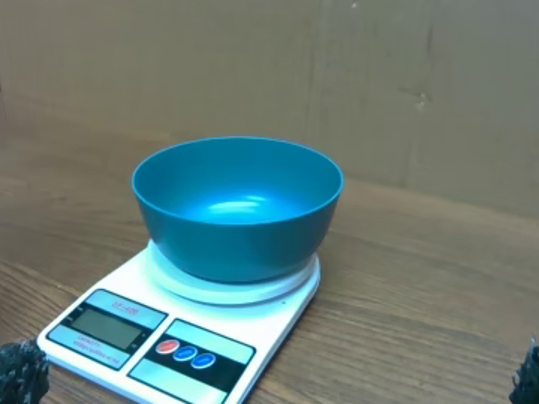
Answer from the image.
[request] Camera directions only: what left/right, up/down and forward/back move takes the display at [101, 326] to the round blue bowl at [237, 193]? Roughly is fine.
[reply] 85 mm to the right, 95 mm up and 124 mm forward.
[request] Which lateral direction should the end effector move to get clear of the scale at [166, 335]?
[reply] Right.
[request] in the picture, is the round blue bowl at [237, 193] down or up relative to the scale at [166, 335]?
[reply] Up.
